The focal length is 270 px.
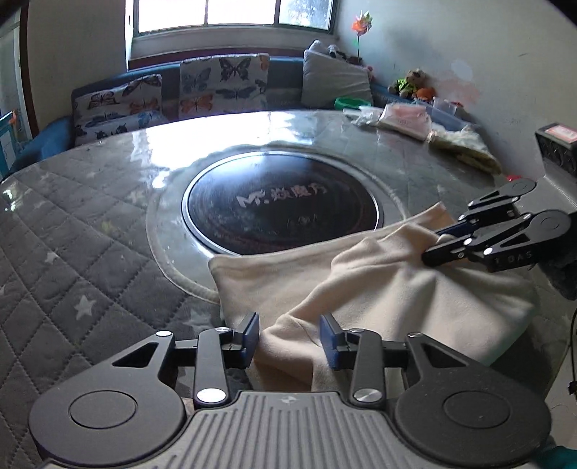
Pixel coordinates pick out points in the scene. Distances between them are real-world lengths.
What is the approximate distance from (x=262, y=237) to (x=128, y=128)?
1.51m

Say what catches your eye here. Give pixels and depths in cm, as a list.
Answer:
- worktop [89,231]: 24.0 cm
- cream garment [378,288]: 19.2 cm

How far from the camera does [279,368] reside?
15.1 centimetres

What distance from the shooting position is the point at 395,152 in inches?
18.20

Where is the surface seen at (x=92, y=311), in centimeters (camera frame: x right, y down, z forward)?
(-16.4, 4.8, 17.4)

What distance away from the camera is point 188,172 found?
0.34 metres

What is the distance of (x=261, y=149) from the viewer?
40.8 cm

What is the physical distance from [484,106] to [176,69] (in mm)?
2059

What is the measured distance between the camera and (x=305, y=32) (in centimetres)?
206.6

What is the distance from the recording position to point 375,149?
1.502 feet

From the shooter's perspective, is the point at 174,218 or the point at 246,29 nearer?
the point at 174,218

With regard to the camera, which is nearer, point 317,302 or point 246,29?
point 317,302

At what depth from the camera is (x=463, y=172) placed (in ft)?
1.48

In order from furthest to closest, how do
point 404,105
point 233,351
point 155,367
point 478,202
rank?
point 404,105
point 478,202
point 233,351
point 155,367

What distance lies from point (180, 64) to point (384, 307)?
186.6 centimetres

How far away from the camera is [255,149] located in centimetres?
40.3

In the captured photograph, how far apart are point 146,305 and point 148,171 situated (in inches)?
9.26

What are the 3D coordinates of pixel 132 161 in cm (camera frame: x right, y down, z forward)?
(-25.1, -14.7, 35.6)
